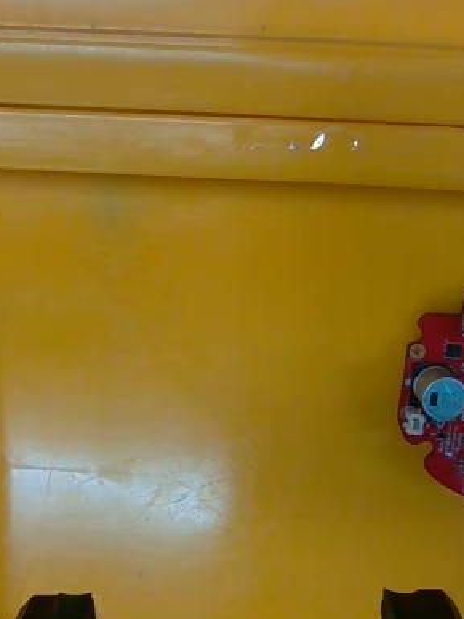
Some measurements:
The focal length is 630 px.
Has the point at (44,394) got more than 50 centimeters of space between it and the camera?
No

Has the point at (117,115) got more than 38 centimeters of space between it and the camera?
No

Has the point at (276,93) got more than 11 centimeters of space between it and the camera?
Yes

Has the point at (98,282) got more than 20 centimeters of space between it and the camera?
Yes

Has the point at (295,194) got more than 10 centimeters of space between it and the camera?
Yes

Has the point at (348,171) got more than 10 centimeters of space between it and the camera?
Yes

